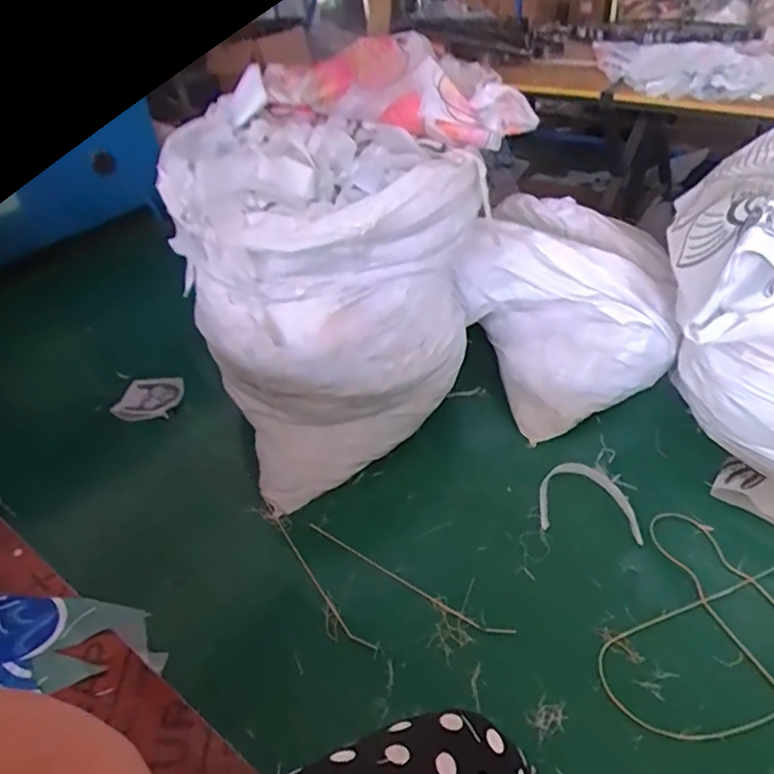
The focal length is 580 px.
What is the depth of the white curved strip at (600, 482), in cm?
161.6
